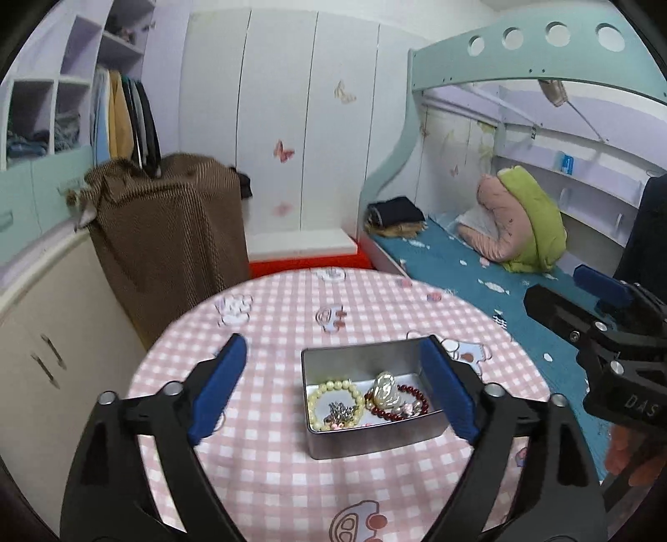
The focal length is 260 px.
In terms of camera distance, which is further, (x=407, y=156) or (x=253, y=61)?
(x=407, y=156)

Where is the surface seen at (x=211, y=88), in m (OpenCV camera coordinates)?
(-0.676, -0.992, 1.032)

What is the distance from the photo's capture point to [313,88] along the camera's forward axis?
1.19 meters

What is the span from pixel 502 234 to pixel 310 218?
1.15 metres

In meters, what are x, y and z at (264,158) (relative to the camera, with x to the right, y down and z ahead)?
(-0.391, -0.624, 1.325)

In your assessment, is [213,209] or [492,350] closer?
[492,350]

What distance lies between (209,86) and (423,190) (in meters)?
1.52

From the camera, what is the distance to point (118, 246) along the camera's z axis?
638 mm

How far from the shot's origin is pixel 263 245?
1.37 m

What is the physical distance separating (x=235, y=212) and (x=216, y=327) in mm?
776

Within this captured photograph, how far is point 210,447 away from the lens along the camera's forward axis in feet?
0.61

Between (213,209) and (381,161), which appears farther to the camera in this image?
(381,161)

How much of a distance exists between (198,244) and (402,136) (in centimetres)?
135.1

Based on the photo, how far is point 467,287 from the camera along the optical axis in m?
1.01

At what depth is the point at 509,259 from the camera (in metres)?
1.16

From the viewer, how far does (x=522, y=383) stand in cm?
25.7

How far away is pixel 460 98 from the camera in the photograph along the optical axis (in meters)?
1.33

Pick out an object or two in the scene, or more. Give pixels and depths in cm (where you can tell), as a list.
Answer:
- pink checked cloth [271,471]: 17.6 cm
- pale pendant [386,390]: 25.5 cm
- blue sheet [480,271]: 114.1 cm
- cream bead bracelet [334,386]
- dark red bead bracelet [417,396]
- silver metal tin [354,442]: 17.8 cm
